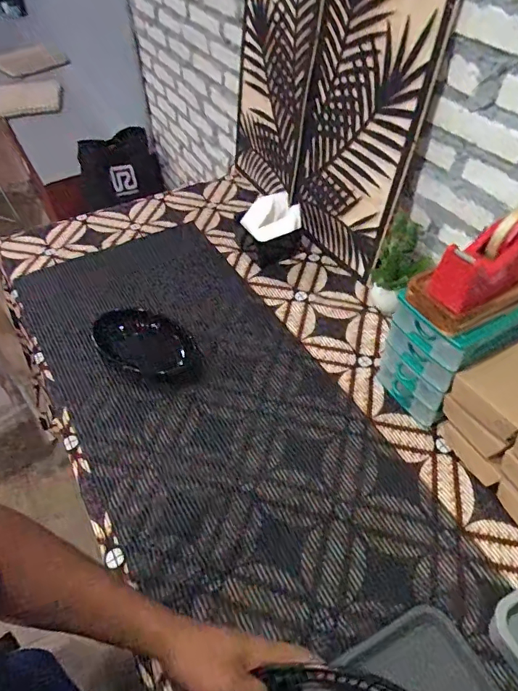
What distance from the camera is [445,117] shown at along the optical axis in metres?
0.789

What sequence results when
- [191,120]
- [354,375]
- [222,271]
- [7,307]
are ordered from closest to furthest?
[354,375] < [222,271] < [7,307] < [191,120]

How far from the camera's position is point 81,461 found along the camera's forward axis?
76.4 cm

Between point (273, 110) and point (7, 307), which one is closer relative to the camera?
point (273, 110)

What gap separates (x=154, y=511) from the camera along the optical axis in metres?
0.718

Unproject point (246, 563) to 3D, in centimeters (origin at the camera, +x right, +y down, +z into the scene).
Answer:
(-1.8, 30.3, 65.6)

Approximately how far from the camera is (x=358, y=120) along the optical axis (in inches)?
37.19

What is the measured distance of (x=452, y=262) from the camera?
619 millimetres

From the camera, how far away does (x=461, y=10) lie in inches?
27.19

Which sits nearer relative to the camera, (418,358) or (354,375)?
(418,358)

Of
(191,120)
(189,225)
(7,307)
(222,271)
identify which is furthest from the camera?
(191,120)

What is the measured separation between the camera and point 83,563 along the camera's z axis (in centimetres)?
45.4

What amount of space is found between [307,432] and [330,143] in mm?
631

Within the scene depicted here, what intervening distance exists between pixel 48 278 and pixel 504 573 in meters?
1.033

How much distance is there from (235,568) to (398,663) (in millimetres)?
230

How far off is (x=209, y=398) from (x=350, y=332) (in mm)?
324

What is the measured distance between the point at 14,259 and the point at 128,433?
633 millimetres

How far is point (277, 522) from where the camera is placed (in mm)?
695

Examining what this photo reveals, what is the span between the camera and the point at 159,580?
2.096 ft

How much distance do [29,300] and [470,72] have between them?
0.926 m

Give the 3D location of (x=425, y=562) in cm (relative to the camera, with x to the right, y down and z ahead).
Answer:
(23.0, 29.9, 65.0)

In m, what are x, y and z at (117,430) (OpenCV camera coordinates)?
(-0.247, 0.147, 0.823)

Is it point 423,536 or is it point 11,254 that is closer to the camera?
point 423,536
